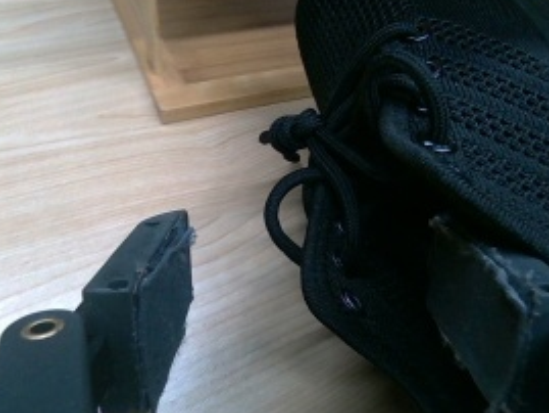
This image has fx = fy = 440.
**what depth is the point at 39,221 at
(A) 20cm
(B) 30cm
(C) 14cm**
(A) 20cm

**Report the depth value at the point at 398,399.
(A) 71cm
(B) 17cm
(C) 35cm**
(B) 17cm

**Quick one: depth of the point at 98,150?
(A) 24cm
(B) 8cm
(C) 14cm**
(A) 24cm

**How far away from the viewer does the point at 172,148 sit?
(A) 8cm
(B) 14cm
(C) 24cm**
(C) 24cm

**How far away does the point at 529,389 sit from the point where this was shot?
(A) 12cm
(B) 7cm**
(B) 7cm

